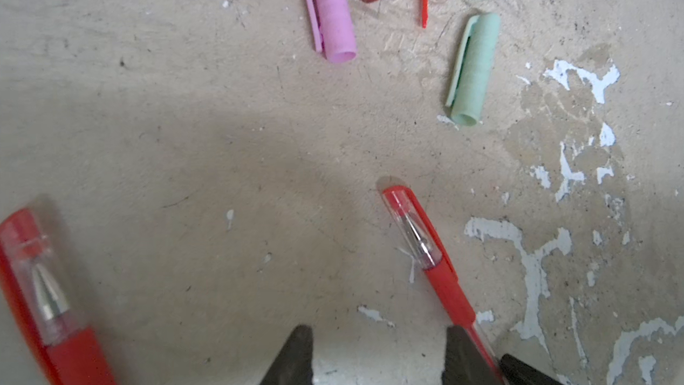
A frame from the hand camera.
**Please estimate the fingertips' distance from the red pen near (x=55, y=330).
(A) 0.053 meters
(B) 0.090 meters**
B

